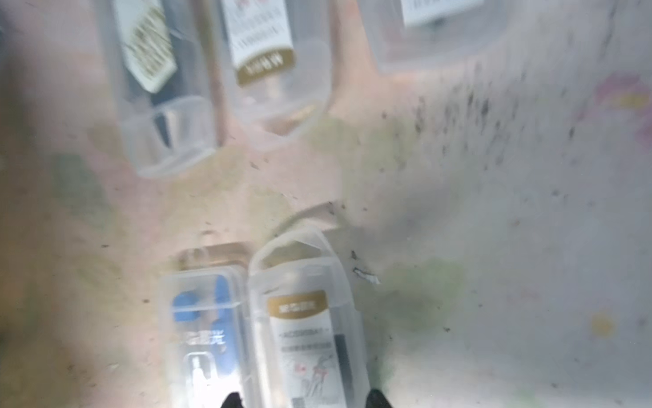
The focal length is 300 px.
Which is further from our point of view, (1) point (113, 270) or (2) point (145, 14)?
(1) point (113, 270)

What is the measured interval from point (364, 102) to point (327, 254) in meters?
0.063

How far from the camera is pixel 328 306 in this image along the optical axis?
0.119 meters

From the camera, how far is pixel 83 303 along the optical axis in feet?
0.522

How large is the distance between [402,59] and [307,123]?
0.044 m

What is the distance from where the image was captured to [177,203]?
148 mm

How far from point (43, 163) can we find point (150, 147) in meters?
0.091

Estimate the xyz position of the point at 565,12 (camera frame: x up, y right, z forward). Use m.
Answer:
(0.062, 0.083, 0.120)

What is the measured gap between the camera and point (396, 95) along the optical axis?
0.427ft

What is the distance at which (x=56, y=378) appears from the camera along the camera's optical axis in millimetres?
163

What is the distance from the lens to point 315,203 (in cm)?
13.5

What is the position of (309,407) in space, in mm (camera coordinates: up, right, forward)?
(-77, -7, 114)

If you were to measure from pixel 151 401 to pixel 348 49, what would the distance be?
0.194m

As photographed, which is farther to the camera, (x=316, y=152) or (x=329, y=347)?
(x=316, y=152)

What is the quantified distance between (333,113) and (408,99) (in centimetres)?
3.1

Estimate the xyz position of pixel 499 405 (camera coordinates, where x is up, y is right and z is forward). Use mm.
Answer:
(-75, 68, 120)

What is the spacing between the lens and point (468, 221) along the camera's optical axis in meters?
0.125

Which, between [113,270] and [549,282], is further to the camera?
[113,270]

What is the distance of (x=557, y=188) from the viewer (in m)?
0.120

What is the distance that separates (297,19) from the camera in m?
0.120

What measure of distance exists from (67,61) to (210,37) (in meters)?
0.094
